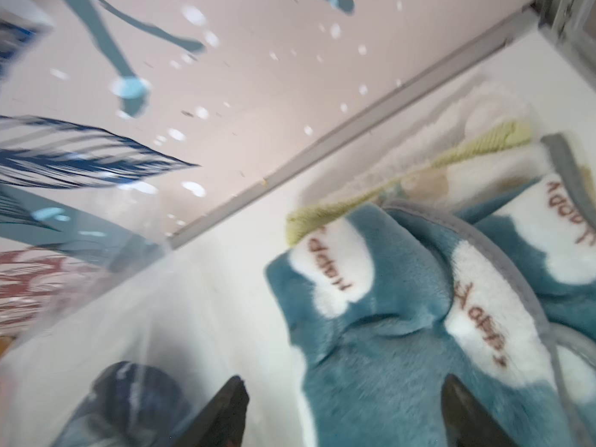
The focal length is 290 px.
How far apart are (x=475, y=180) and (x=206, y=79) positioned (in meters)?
0.255

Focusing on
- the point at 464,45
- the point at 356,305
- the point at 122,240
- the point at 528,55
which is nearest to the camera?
the point at 356,305

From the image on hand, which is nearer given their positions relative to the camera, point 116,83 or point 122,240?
point 116,83

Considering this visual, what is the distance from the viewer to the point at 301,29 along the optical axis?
274 millimetres

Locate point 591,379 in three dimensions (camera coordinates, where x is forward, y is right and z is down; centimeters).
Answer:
(11.1, 13.2, 6.6)

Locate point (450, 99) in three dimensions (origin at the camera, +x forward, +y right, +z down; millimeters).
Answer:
(278, 158, -119)

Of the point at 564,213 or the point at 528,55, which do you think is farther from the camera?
the point at 528,55

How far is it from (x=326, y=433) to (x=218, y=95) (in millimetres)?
291

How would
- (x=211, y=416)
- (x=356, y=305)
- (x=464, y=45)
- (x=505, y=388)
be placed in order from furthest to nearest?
(x=464, y=45) → (x=356, y=305) → (x=505, y=388) → (x=211, y=416)

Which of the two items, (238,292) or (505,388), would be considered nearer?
(505,388)

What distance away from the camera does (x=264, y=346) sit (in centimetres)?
30.1

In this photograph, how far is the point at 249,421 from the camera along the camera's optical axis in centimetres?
28.7

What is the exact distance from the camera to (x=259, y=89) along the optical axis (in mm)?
312

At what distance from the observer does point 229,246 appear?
0.358 metres

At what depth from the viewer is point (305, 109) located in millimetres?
340

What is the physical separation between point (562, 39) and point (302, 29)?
27.1 cm

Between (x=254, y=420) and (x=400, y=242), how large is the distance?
230mm

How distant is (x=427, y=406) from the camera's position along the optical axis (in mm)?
138

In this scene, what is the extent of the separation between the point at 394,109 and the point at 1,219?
449mm

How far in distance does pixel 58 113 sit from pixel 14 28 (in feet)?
0.220

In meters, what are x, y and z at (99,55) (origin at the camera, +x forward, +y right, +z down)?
(0.258, -0.156, -0.126)

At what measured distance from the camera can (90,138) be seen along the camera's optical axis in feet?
1.031

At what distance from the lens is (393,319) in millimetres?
162
